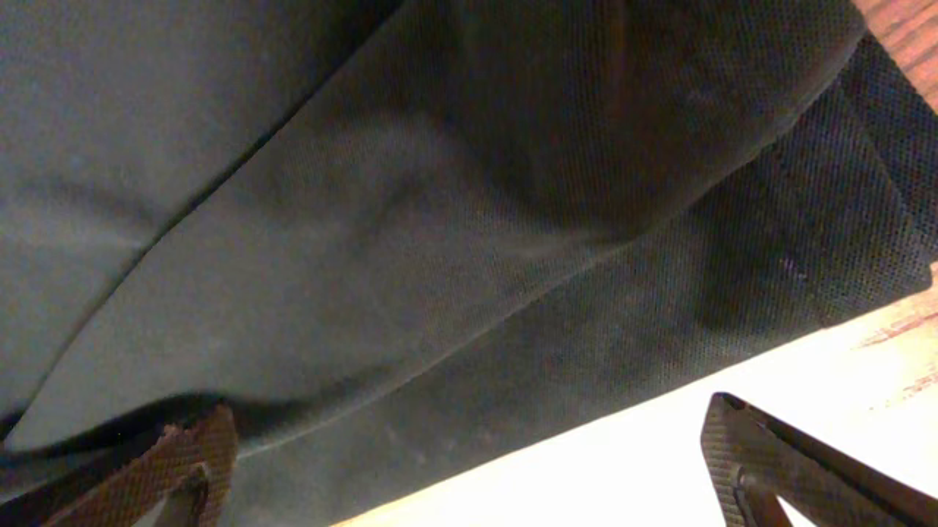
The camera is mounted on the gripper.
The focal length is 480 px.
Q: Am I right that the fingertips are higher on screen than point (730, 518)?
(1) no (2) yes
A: (2) yes
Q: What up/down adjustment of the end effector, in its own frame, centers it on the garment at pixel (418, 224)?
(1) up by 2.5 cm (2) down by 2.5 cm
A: (1) up by 2.5 cm
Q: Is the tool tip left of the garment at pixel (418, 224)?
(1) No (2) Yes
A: (1) No
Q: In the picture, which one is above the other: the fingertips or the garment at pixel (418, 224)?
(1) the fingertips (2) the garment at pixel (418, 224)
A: (2) the garment at pixel (418, 224)
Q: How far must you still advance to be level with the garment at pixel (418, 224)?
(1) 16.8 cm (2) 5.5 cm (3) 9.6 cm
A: (2) 5.5 cm
